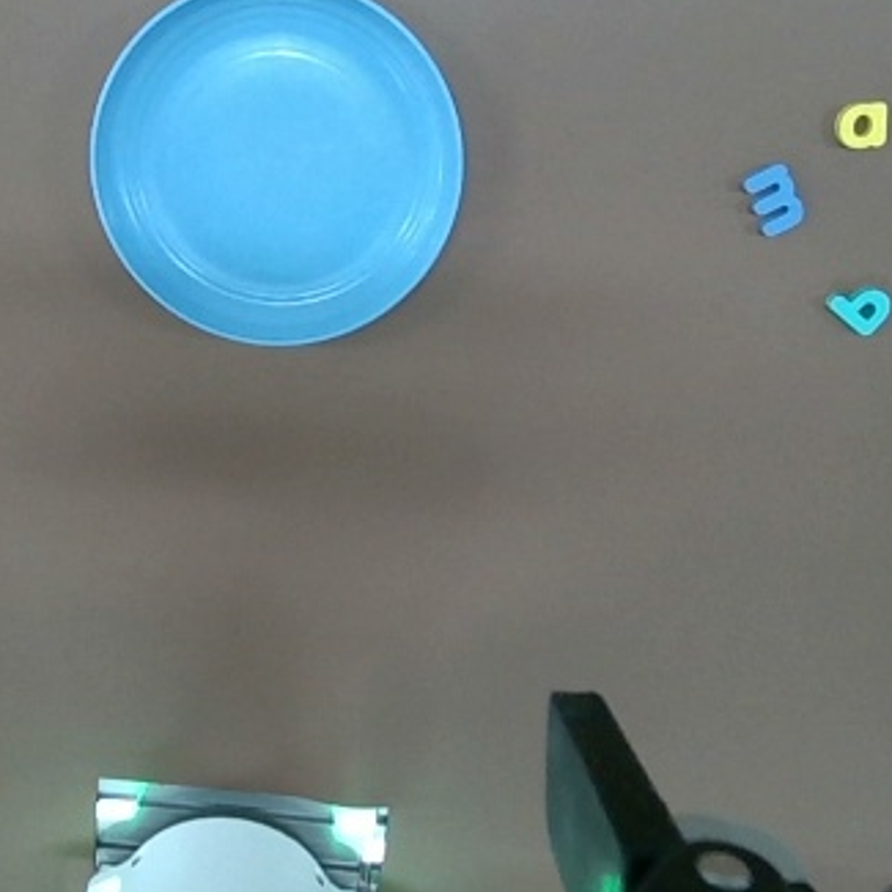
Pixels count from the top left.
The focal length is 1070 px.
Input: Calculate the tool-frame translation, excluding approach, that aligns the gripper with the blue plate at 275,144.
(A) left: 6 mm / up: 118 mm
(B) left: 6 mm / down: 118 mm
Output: A
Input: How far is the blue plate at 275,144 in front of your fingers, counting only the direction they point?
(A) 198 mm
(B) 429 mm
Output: B
